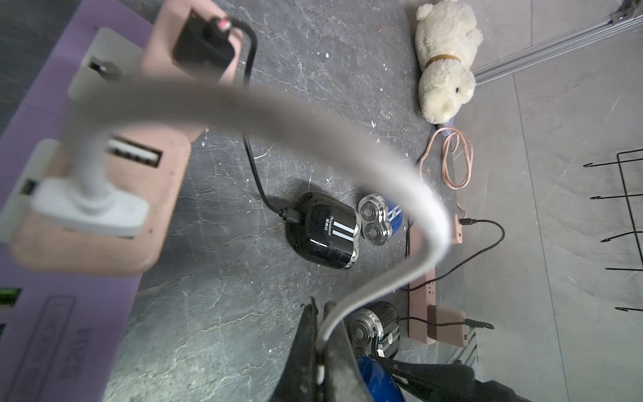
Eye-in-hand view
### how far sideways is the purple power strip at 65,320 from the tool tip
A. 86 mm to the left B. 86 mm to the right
A

